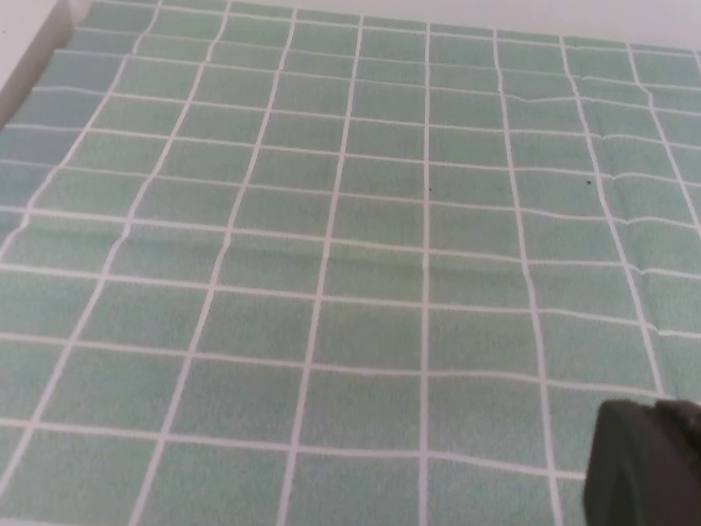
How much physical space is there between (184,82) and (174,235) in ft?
0.565

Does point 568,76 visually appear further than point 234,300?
Yes

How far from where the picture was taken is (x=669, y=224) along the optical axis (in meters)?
0.431

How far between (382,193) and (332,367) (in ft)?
0.451

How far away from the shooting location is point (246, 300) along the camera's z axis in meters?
0.366

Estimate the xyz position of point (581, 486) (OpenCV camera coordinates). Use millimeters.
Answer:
(92, 89, 300)

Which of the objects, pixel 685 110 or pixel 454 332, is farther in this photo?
pixel 685 110

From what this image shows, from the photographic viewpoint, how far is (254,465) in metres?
0.297

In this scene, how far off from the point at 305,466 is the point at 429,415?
0.058 meters

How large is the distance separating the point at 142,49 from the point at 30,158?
157 millimetres

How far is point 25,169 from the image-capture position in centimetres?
44.2

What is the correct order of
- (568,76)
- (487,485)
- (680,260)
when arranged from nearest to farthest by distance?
(487,485)
(680,260)
(568,76)

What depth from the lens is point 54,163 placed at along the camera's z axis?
1.470 ft

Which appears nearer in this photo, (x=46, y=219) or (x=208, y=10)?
(x=46, y=219)

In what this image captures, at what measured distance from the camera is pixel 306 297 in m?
0.369

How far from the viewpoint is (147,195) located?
0.426 metres

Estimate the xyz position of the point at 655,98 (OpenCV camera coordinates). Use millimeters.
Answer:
(218, -117, 540)

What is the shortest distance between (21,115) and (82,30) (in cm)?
13.6

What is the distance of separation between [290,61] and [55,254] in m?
0.251

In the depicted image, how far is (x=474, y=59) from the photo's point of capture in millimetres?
576

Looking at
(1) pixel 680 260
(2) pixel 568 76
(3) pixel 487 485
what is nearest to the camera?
(3) pixel 487 485

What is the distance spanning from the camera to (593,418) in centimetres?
31.9

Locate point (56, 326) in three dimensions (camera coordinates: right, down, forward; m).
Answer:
(-0.135, 0.029, 0.349)
